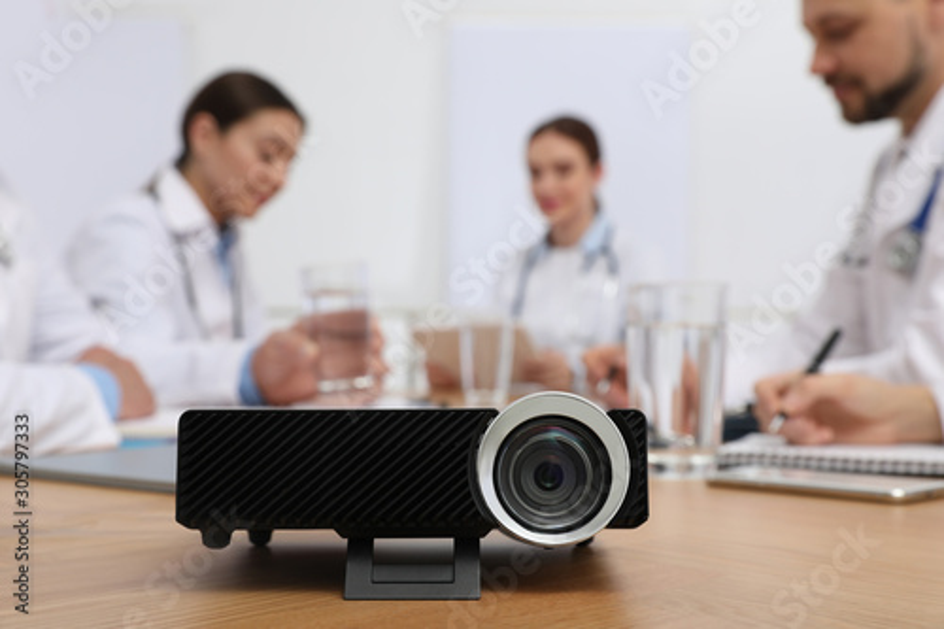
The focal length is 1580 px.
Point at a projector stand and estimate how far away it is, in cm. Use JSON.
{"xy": [412, 575], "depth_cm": 70.9}
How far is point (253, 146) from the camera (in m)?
2.819
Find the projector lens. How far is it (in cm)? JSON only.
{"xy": [552, 469], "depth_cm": 70.0}
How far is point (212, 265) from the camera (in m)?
2.767
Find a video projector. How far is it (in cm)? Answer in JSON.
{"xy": [412, 478], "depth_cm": 70.8}
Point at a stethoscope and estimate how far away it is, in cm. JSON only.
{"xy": [189, 276], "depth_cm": 260.5}
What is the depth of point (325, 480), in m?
0.705
